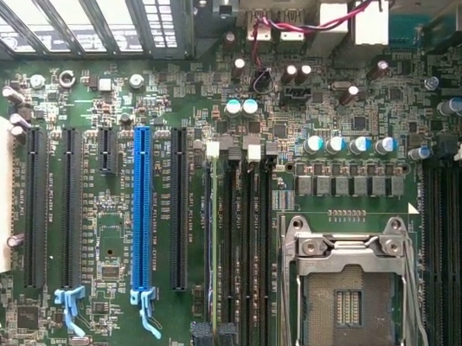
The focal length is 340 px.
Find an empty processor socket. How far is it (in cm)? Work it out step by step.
Location: (349, 298)
Edge pixels: (298, 294), (406, 294)
Size in the image = 406 - 298 = 108 px
True size ~ 6.2 cm
Distance = focal length * true size / size in the image = 340 * 6.2 / 108 = 19.5 cm
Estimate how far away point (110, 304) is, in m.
0.20
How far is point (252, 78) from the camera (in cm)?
19.7
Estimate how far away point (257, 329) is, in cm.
19.3
